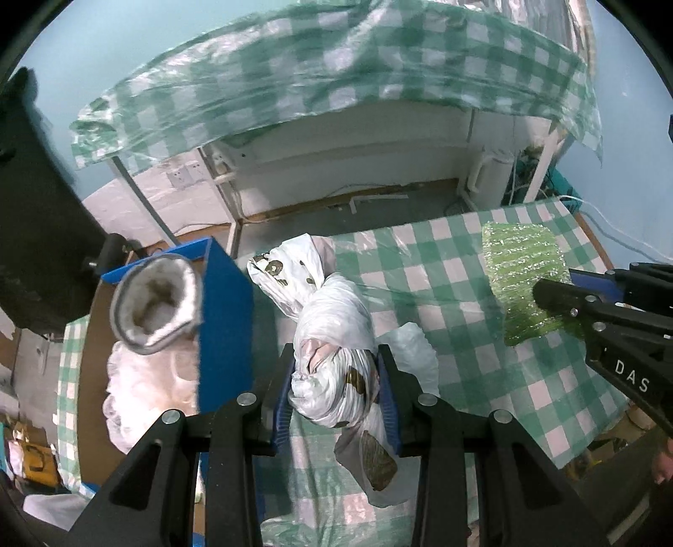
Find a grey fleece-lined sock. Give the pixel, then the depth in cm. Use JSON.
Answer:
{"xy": [156, 303], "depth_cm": 20.6}

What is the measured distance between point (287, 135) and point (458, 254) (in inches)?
24.65

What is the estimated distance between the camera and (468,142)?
700 mm

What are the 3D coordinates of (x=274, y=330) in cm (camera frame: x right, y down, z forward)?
(-7.3, 5.6, 29.9)

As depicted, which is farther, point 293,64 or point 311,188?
point 311,188

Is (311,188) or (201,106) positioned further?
(311,188)

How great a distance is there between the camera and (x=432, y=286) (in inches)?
12.75

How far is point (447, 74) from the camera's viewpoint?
0.801 feet

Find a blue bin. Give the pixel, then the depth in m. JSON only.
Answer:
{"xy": [225, 320], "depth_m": 0.240}

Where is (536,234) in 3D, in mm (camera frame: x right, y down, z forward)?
(134, -32, 131)

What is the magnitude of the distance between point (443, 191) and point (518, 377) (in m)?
0.86

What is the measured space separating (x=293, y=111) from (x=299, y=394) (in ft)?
1.08

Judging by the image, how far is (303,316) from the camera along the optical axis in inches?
3.95

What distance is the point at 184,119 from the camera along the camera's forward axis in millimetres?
260

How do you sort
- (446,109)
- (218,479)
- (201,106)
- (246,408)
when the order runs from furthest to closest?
(446,109)
(201,106)
(246,408)
(218,479)

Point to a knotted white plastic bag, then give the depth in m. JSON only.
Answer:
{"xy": [332, 337], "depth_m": 0.093}

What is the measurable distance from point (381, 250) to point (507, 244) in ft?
0.71

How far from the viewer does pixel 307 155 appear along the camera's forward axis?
0.76m

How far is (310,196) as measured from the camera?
3.015ft

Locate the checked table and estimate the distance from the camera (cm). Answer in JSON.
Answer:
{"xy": [442, 269], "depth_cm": 33.3}

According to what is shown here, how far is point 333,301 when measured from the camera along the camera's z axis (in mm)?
101
